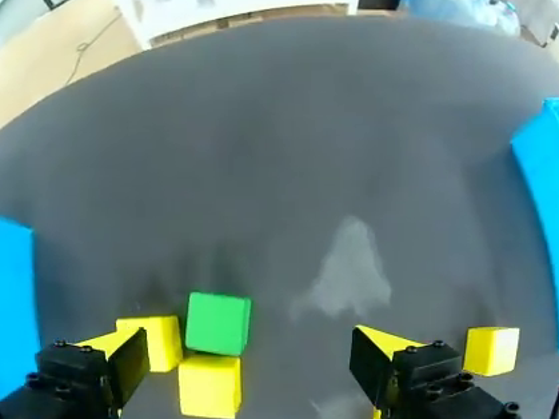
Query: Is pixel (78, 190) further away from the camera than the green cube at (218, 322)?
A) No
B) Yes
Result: B
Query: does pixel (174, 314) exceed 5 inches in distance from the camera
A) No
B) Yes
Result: B
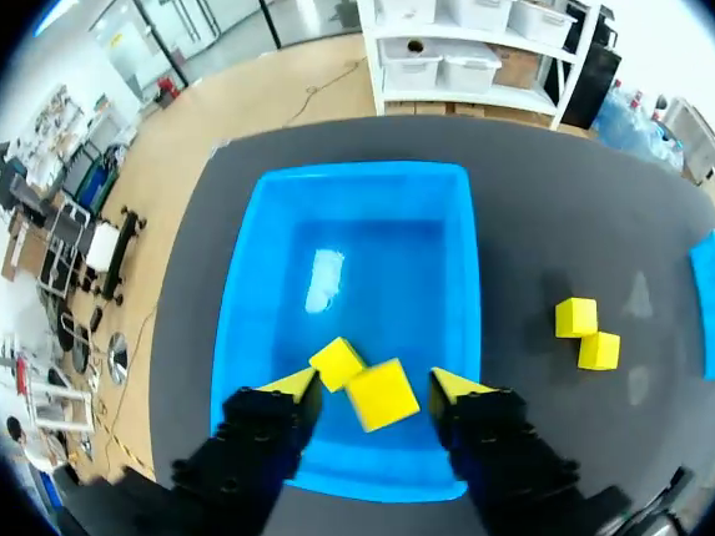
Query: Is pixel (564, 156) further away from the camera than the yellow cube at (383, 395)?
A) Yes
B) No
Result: A
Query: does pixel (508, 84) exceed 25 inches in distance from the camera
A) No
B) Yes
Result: B
